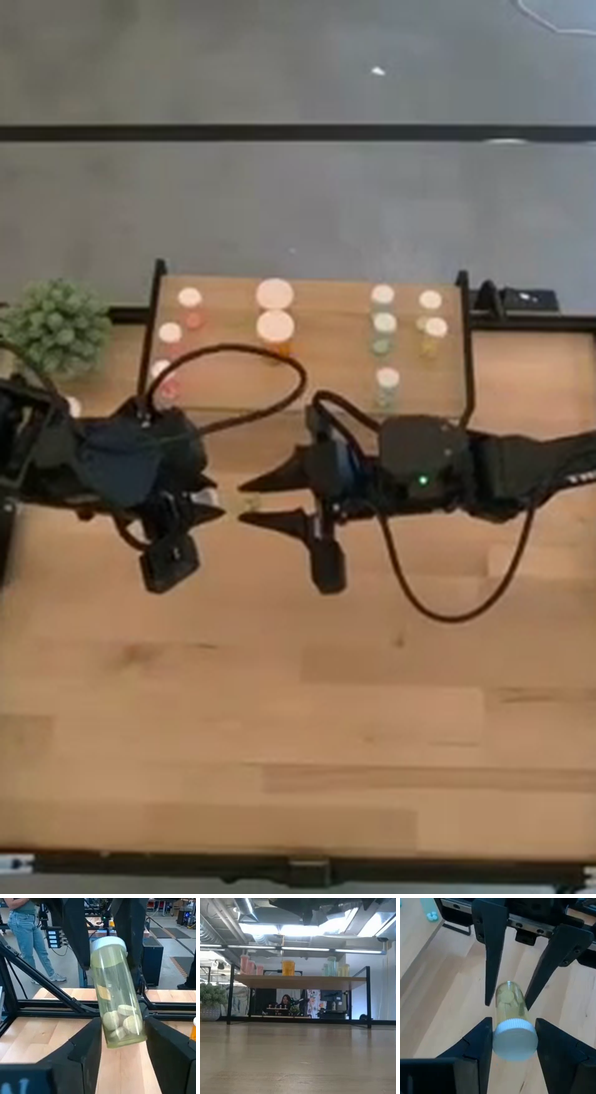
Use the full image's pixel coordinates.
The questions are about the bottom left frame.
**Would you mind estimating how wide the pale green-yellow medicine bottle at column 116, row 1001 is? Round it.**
~2 cm

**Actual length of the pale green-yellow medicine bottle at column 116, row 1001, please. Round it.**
~7 cm

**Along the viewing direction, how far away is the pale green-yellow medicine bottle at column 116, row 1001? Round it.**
~10 cm

